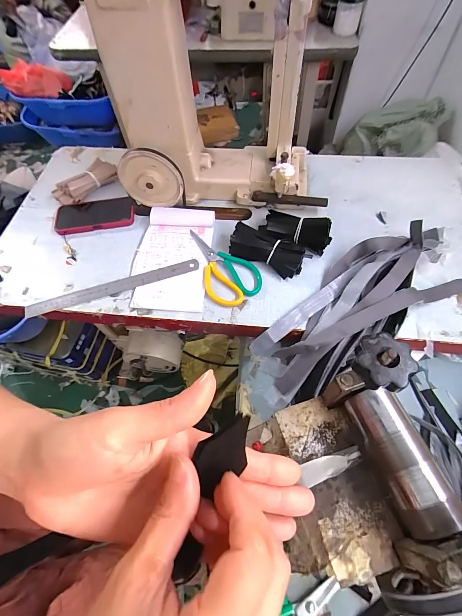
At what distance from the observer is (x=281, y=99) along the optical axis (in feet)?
1.937

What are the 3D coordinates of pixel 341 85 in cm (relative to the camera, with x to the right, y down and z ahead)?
(59.4, -119.8, 161.1)

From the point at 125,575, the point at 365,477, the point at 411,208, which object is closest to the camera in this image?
the point at 125,575

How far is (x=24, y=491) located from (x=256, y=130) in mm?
2704

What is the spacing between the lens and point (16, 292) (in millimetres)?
574

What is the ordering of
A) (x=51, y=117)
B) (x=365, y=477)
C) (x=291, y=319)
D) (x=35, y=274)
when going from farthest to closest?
(x=51, y=117) → (x=35, y=274) → (x=291, y=319) → (x=365, y=477)

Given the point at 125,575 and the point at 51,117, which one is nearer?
the point at 125,575

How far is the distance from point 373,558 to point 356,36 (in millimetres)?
1714

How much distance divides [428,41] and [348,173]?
978 mm

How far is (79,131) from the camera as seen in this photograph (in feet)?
5.035

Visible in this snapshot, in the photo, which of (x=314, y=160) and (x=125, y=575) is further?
(x=314, y=160)

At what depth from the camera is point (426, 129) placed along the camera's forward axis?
1111 millimetres

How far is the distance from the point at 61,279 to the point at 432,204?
2.596 feet

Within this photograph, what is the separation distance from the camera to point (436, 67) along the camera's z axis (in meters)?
1.227

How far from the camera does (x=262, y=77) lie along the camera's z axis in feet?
4.876

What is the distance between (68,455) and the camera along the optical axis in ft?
0.470

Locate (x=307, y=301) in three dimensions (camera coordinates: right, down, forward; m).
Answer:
(0.136, -0.011, 0.529)

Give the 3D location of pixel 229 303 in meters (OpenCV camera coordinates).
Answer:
(-0.003, -0.008, 0.539)

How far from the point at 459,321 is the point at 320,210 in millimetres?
343

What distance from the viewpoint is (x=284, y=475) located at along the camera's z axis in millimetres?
176

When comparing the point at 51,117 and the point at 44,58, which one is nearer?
the point at 51,117

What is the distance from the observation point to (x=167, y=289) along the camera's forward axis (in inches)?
22.03

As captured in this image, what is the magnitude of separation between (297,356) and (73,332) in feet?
2.652
